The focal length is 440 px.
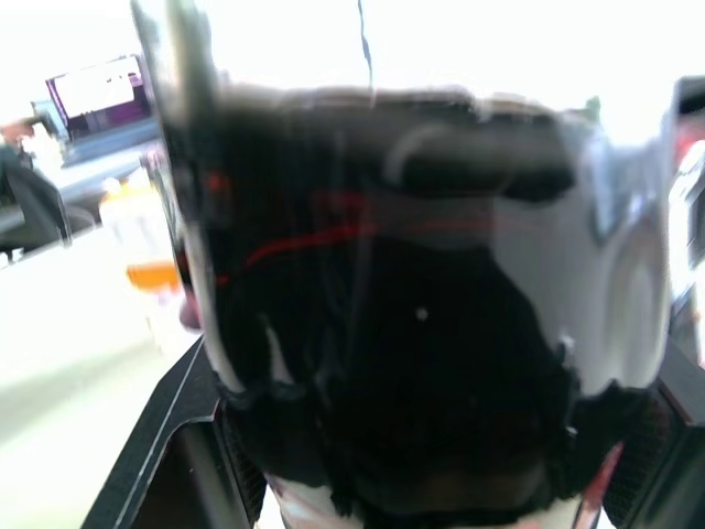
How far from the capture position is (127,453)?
0.056 meters

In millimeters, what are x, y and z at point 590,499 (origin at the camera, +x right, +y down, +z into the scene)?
(38, 36, 67)

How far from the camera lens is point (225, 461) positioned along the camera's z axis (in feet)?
0.208

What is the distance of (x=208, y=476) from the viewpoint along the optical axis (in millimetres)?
63

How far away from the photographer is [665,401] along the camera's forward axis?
0.060 m

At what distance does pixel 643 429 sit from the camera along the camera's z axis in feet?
0.201

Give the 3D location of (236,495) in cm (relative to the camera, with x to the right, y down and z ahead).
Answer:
(-1.7, 3.6, 6.6)

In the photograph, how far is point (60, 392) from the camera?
339 millimetres

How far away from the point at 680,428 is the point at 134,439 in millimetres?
73

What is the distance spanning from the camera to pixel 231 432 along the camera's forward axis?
0.063m

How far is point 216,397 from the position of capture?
6.3 centimetres

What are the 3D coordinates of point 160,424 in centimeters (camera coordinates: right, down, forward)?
(-2.5, 2.2, 5.9)

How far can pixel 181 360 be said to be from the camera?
68mm
